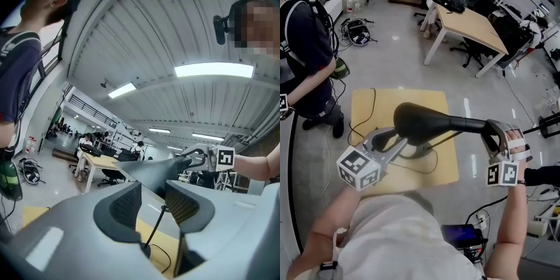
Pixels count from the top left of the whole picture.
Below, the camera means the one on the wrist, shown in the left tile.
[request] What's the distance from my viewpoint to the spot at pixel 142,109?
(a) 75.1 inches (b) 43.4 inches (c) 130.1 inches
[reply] (c)
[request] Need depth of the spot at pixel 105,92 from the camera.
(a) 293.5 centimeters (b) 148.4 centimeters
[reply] (a)
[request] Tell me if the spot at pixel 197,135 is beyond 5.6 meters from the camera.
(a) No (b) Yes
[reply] (a)
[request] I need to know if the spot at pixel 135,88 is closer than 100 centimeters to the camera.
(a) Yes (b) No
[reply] (b)
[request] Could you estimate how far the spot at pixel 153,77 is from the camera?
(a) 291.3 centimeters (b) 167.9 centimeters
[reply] (b)
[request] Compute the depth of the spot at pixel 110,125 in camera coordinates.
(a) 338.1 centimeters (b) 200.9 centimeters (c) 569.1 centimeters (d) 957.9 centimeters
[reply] (c)
